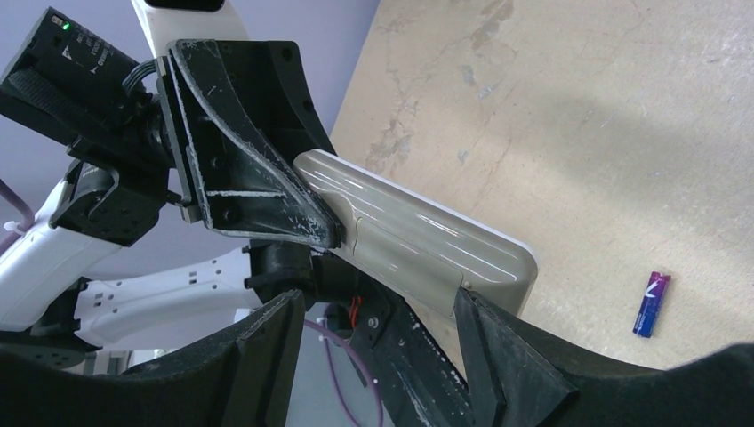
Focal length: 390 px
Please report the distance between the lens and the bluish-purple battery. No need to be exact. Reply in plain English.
From where the picture was taken, the bluish-purple battery is about 25 centimeters away.
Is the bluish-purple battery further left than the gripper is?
no
